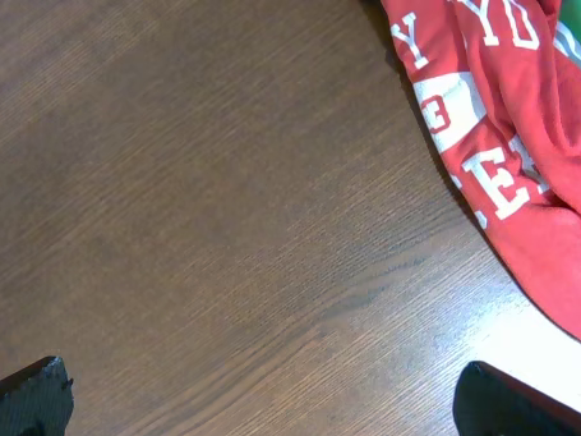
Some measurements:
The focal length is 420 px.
Is the red garment at (579, 230) further left than the gripper is?
(A) Yes
(B) No
=> (B)
Along the gripper's forward direction, how far do the fingertips have left to the red garment at (579, 230)?
(A) 35.7 cm
(B) 19.9 cm
(C) 63.8 cm
(D) 11.1 cm
=> (B)
